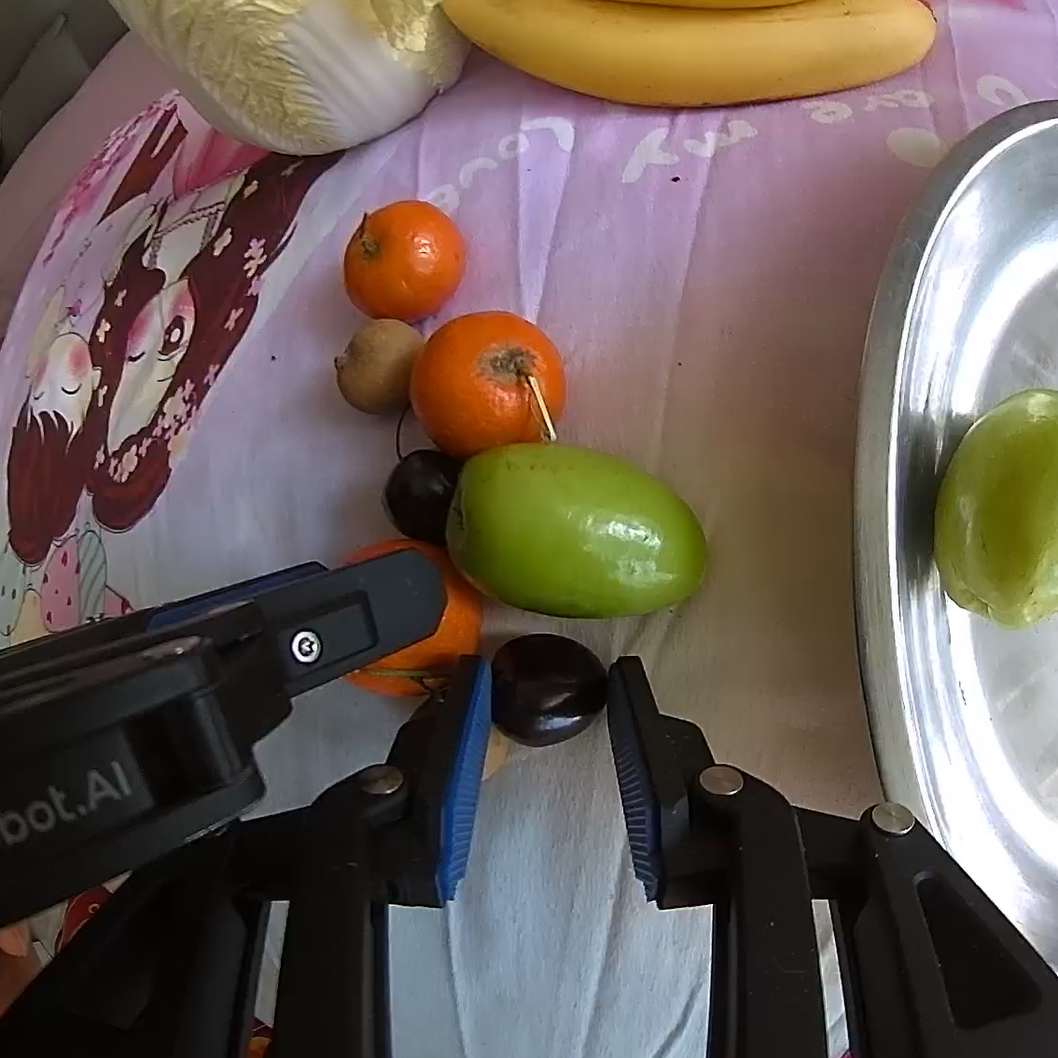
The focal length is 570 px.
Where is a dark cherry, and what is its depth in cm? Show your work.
Position in the image: (549, 681)
Endpoints: (548, 633), (550, 744)
Size in pixels = sqrt((550 - 548)^2 + (744 - 633)^2) = 111 px
Real size: about 2.6 cm
Depth = focal length * real size / size in pixels = 570 * 2.6 / 111 = 13.4 cm
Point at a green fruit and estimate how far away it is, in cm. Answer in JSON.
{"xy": [555, 530], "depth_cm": 11.0}
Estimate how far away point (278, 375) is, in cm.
18.3
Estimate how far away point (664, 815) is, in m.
0.07
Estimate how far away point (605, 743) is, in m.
0.13
